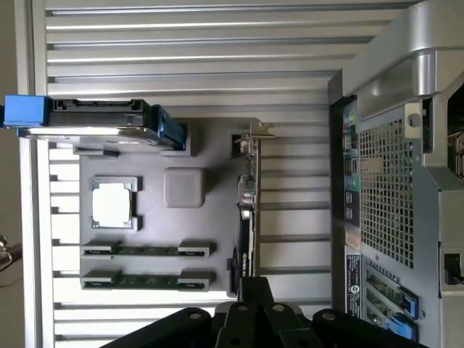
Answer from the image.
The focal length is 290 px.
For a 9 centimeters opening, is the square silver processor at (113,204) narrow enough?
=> Yes
